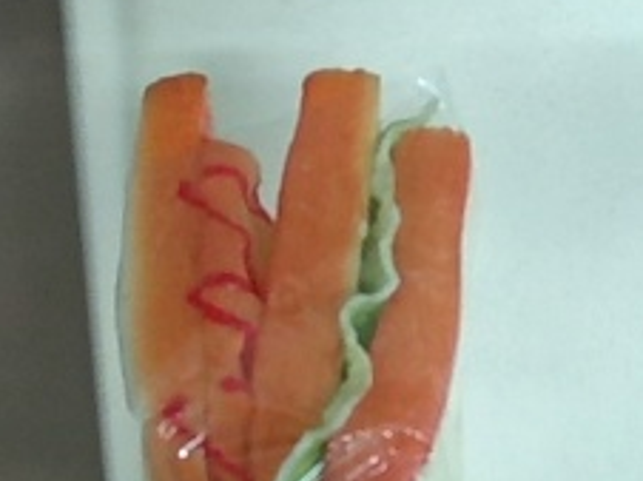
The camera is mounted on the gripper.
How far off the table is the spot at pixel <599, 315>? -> It's 0 mm up.
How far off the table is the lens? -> It's 258 mm up.
